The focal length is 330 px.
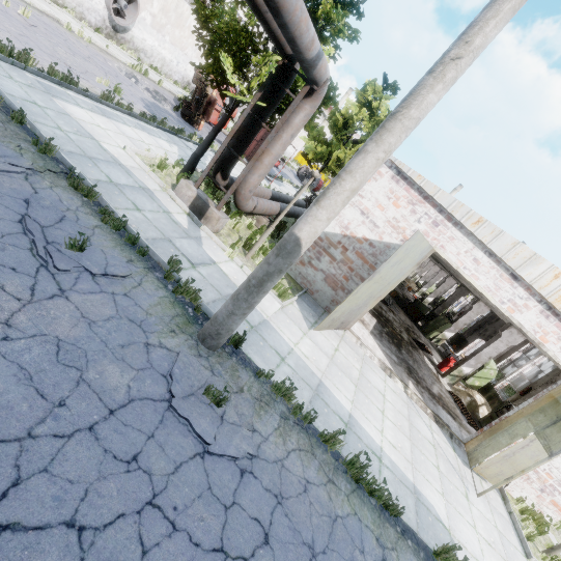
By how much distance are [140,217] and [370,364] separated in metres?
8.37

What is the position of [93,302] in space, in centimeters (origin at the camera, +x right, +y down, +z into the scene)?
(-281, 34, 489)

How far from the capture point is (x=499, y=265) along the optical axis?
10.3m

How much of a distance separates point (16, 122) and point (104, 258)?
4.30 meters

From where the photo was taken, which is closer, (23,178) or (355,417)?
(23,178)

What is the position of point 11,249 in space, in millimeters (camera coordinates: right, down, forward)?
(-3786, -430, 4603)

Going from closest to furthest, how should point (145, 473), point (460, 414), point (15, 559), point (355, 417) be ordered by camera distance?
point (15, 559), point (145, 473), point (355, 417), point (460, 414)

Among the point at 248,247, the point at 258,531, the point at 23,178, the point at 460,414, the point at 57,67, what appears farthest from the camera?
the point at 460,414

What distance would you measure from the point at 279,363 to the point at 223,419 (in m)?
2.47

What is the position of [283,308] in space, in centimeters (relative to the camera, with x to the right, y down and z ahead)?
(8, 84, 964)

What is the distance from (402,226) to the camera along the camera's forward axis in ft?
36.0

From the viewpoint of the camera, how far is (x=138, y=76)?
21.7 m

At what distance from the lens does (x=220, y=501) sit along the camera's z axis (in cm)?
386

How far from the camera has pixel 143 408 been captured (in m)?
4.12

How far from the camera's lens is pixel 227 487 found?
407cm

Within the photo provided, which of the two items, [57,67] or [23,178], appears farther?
[57,67]

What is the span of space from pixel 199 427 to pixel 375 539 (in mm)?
3496

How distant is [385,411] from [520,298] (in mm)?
5410

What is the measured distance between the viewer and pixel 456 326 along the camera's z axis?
21383 millimetres

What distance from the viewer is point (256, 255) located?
435 inches

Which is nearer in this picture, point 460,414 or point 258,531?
point 258,531

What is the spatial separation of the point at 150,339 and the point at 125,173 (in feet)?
19.7

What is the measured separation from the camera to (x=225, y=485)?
407cm
